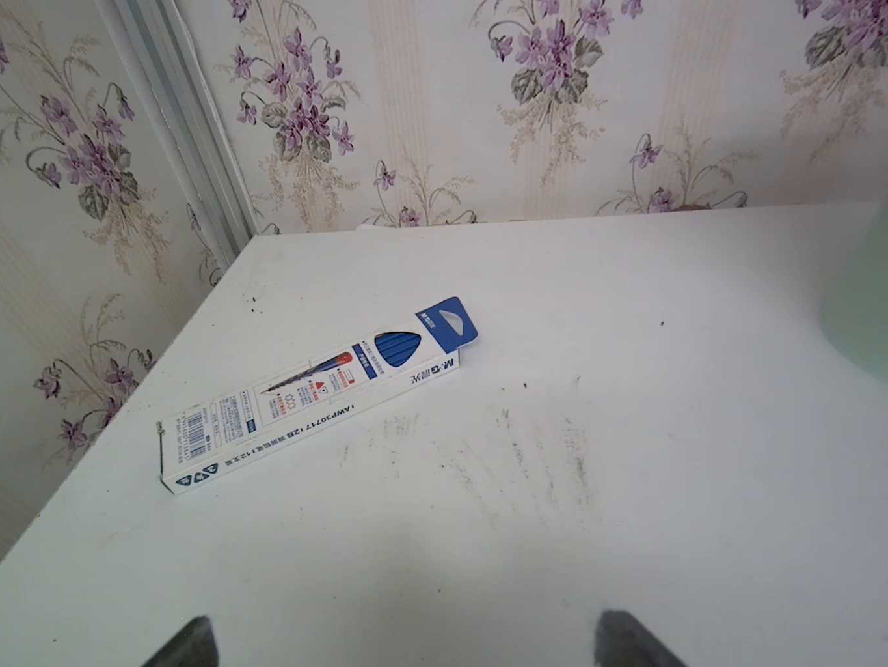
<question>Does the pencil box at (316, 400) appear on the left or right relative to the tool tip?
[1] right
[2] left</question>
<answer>2</answer>
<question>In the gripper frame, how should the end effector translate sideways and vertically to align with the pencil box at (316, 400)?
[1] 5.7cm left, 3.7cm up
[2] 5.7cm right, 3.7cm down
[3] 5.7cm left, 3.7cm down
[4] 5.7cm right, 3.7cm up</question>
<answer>3</answer>
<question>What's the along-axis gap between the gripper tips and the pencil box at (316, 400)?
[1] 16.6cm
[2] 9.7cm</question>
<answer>1</answer>
